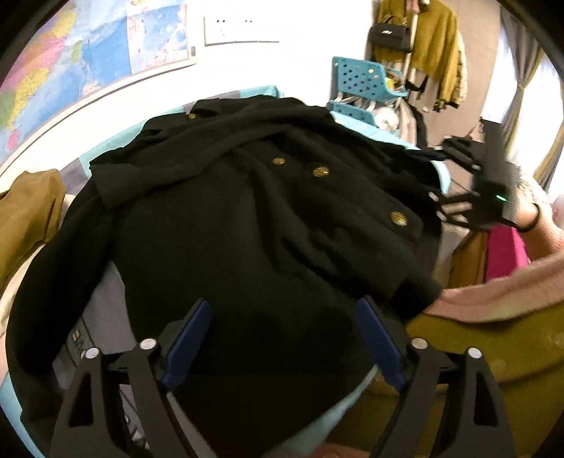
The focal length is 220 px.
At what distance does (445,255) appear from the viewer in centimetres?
102.4

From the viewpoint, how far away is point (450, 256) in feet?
3.334

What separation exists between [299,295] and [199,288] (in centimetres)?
6.9

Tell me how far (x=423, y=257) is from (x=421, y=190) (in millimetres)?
94

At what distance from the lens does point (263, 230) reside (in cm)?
17.6

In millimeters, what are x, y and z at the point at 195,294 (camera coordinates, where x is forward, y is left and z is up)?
(138, 60, -36)

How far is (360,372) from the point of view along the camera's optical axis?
110mm

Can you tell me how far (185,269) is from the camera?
0.149m

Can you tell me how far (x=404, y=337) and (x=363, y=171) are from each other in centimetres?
22.9

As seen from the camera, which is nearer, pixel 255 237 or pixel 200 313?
pixel 200 313

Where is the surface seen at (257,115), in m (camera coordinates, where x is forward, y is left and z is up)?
(0.277, 0.036, 0.184)

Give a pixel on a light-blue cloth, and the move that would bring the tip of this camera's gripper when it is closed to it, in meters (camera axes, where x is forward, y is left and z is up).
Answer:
(124, 138), offset (0.170, 0.302, 0.233)

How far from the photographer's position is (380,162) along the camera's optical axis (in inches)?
10.52

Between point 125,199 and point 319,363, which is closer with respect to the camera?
point 319,363

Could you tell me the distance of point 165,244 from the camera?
161mm

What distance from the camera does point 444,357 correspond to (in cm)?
5.7

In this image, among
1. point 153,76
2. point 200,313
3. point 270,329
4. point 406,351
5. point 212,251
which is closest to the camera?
point 406,351

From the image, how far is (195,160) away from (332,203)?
16.9cm
